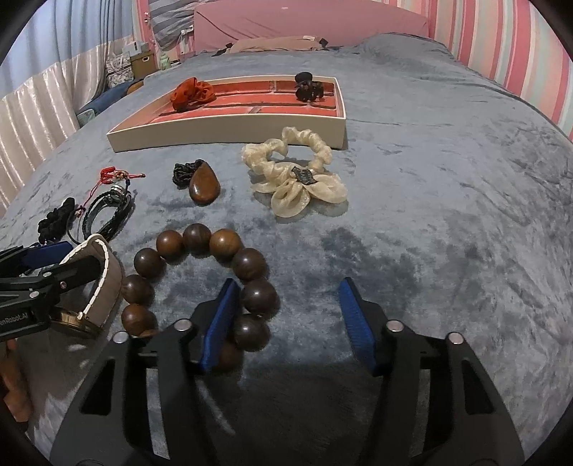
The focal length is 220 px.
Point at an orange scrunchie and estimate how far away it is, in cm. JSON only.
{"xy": [192, 91], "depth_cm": 31.5}
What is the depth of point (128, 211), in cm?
15.1
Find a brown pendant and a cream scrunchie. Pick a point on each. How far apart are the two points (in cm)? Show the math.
Brown pendant: pixel (203, 185), depth: about 16.3 cm
Cream scrunchie: pixel (291, 196), depth: about 14.2 cm
Offset in the image plane: about 6.9 cm
Depth offset = 16.3 - 14.2 = 2.1 cm
Straight-line distance = sqrt(offset in the image plane^2 + depth offset^2) = sqrt(6.9^2 + 2.1^2) = 7.2 cm
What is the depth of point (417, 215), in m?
0.153
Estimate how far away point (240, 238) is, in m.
0.130
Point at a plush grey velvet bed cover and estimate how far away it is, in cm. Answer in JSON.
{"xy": [452, 230], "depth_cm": 14.1}
